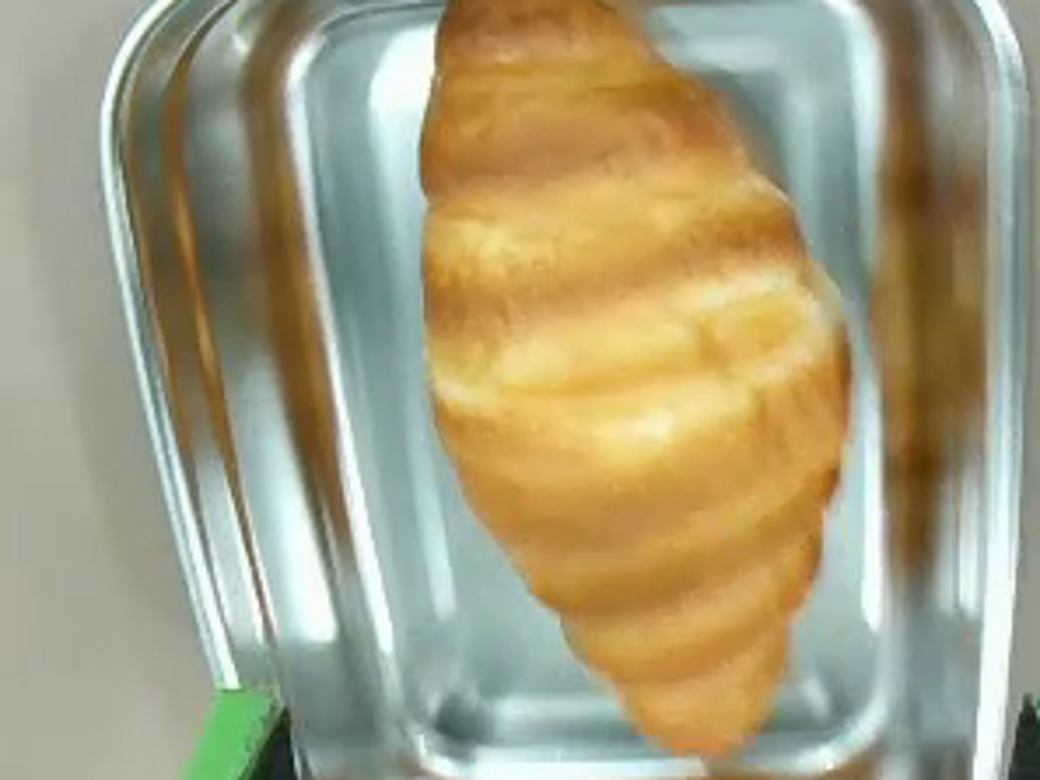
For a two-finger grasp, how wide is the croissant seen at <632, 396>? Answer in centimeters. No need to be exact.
approx. 7 centimeters
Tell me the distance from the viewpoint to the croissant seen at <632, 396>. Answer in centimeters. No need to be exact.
approx. 19 centimeters
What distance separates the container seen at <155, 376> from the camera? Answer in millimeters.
approx. 177 millimeters
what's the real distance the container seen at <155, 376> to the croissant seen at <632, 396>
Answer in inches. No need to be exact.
approx. 3 inches
